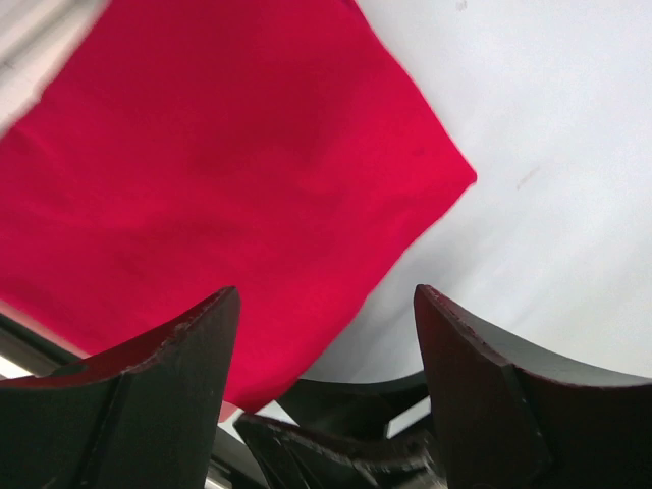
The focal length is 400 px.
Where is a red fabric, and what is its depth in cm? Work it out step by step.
Location: (242, 143)
Edges: (70, 59), (357, 311)
Apparent size = √((357 − 70)² + (311 − 59)²) = 382 px
Physical size ≈ 19.2 cm
Distance = focal length × physical size ÷ apparent size = 400 × 19.2 ÷ 382 = 20.1 cm
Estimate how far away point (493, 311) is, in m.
0.35
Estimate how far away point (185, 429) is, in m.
0.10
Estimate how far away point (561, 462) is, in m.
0.06
